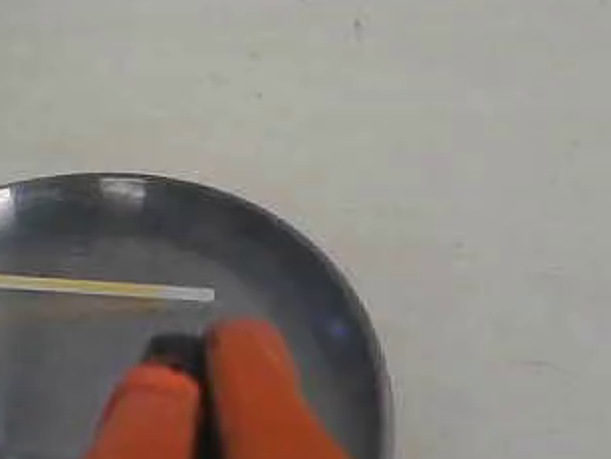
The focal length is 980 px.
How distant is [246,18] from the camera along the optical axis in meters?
0.563

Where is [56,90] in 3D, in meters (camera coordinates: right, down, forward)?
(-0.136, -0.076, 0.522)

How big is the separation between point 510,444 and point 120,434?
259 millimetres

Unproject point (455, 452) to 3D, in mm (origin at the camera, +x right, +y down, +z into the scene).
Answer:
(47, 71, 332)

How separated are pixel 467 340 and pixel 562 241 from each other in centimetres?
6.5

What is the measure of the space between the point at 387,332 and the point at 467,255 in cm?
5.2

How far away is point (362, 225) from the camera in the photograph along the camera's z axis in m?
0.418

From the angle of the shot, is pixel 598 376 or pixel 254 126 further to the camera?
pixel 254 126

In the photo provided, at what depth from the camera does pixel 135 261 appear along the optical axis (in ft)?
1.334

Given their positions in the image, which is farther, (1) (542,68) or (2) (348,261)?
(1) (542,68)

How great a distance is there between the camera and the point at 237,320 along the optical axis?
37.5 cm

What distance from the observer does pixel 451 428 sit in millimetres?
339

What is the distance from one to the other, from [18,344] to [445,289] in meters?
0.167

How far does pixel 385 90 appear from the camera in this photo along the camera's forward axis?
0.493 metres

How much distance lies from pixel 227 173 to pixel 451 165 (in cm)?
10.1

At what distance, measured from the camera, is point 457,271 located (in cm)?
39.4

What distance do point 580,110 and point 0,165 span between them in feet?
0.911

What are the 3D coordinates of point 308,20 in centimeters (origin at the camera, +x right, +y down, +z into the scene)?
(0.2, -11.9, 55.4)

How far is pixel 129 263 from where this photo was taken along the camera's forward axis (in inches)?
15.99

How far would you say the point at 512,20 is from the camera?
53.3 centimetres
